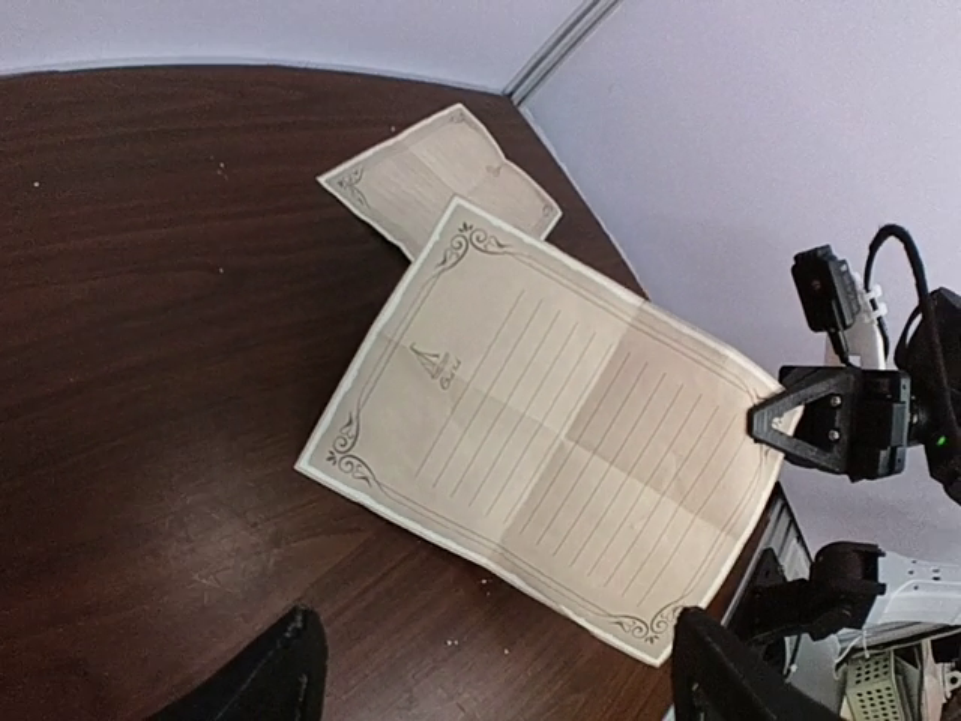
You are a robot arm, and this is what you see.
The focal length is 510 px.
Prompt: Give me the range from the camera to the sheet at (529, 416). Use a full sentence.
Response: The camera is separated from the sheet at (529, 416) by 26.6 centimeters.

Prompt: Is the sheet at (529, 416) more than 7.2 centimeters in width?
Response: Yes

